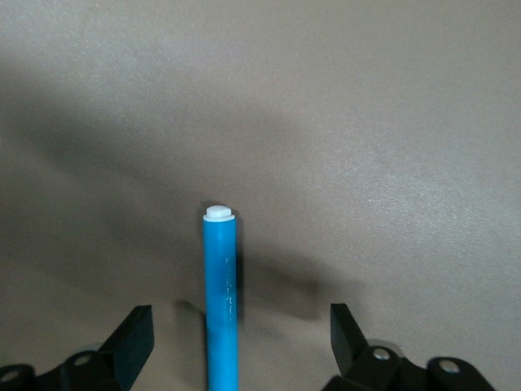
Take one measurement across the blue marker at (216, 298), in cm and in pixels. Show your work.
Actual span ≈ 1.4 cm
Edges: (205, 298), (237, 298)
Span in the image = 237 - 205 = 32 px
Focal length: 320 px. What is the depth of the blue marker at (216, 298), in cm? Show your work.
Distance = focal length · actual span / span in the image = 320 · 1.4 / 32 = 14.0 cm
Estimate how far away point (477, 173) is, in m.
0.14
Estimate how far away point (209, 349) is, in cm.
14.7
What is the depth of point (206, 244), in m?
0.14
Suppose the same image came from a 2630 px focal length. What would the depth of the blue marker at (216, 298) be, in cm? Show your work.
Distance = focal length · actual span / span in the image = 2630 · 1.4 / 32 = 115.1 cm
